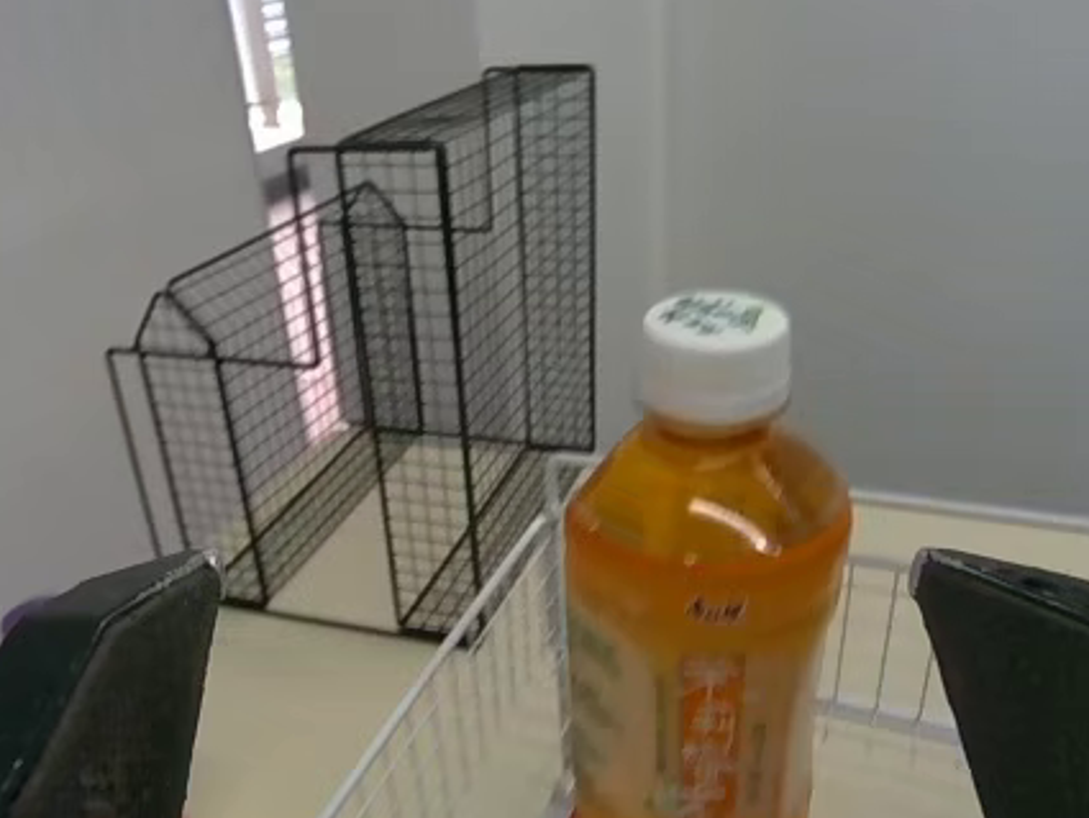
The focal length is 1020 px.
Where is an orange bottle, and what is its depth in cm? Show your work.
Pixel: (711, 526)
Edge pixels: (567, 598), (836, 598)
Size in the image = 836 - 567 = 269 px
Physical size ≈ 5.3 cm
Depth = focal length × physical size / size in the image = 1020 × 5.3 / 269 = 20.1 cm
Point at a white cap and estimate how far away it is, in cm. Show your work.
Pixel: (716, 367)
Edge pixels: (641, 357), (790, 357)
Size in the image = 790 - 641 = 149 px
Physical size ≈ 2.7 cm
Depth = focal length × physical size / size in the image = 1020 × 2.7 / 149 = 18.5 cm
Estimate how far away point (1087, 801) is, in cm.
7.4
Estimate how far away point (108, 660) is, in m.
0.072
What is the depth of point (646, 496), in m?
0.193
